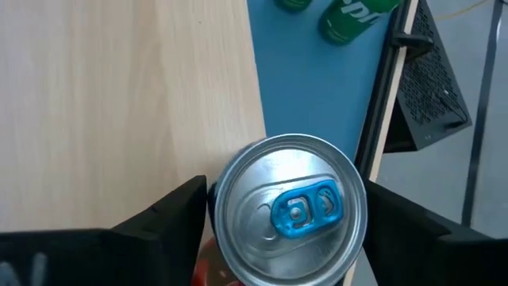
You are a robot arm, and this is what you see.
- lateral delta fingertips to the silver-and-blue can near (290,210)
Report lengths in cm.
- 0.1 cm to the right
